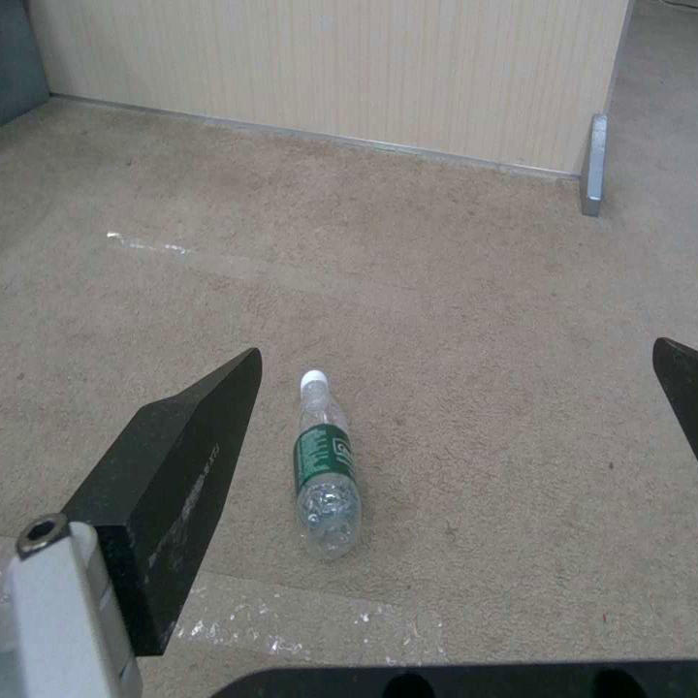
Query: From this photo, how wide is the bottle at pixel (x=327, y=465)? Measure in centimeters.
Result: The bottle at pixel (x=327, y=465): about 5.9 centimeters.
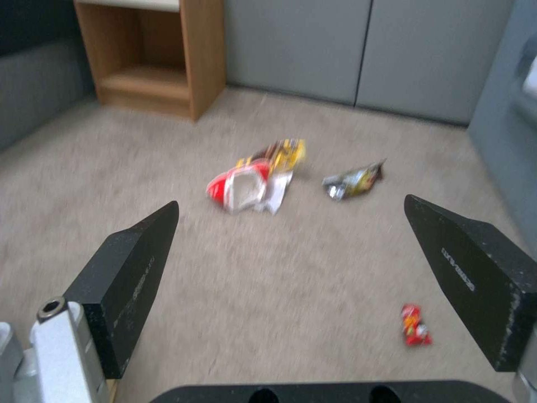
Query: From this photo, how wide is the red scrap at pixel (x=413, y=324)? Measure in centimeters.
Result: The red scrap at pixel (x=413, y=324): about 3.8 centimeters.
